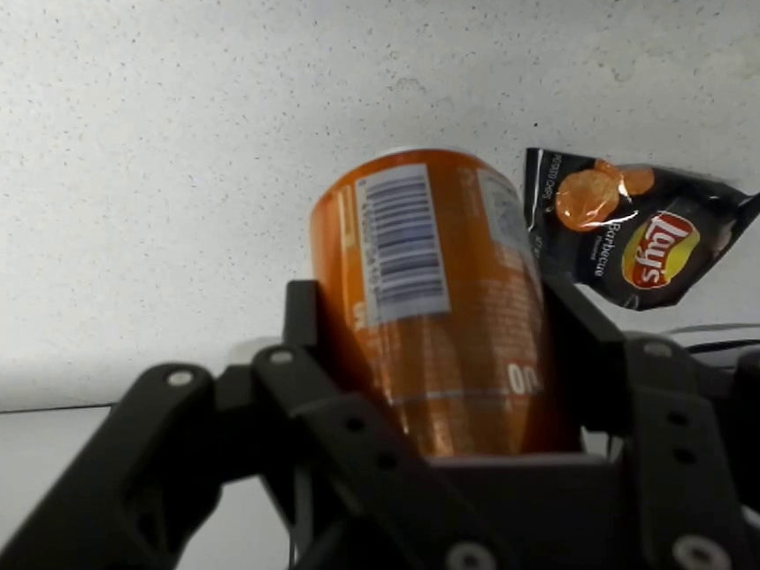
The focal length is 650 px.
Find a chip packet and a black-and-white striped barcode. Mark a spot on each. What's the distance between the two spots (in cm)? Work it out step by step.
Chip packet: pixel (635, 226), depth ~ 47.5 cm
Black-and-white striped barcode: pixel (399, 241), depth ~ 14.4 cm
Gap across the image ~ 22.0 cm
Depth gap = 47.5 - 14.4 = 33.1 cm
Distance = sqrt(gap across the image**2 + depth gap**2) = sqrt(22.0**2 + 33.1**2) = 39.7 cm
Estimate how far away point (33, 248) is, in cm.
56.4
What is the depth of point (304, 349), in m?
0.133
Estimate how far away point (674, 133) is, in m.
0.476
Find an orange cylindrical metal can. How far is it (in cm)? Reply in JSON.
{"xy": [434, 319], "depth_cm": 13.2}
